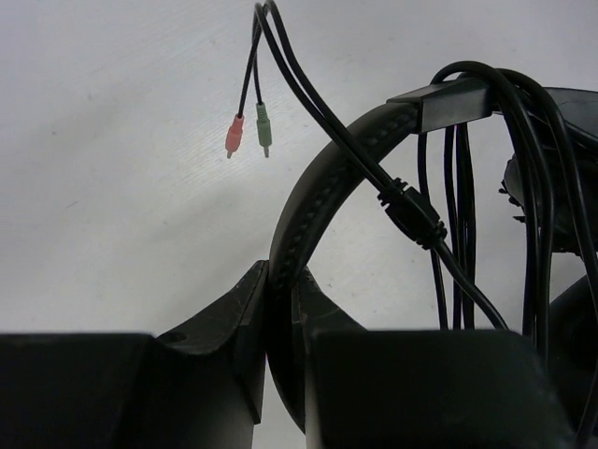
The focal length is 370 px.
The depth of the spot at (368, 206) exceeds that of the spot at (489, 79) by 28 cm.
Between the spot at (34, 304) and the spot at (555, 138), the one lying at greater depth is the spot at (34, 304).
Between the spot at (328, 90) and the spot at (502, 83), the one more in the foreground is the spot at (502, 83).
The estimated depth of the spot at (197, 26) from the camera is 35 cm.
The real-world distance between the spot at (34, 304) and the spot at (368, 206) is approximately 33 cm.
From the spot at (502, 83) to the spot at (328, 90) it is 29 cm.
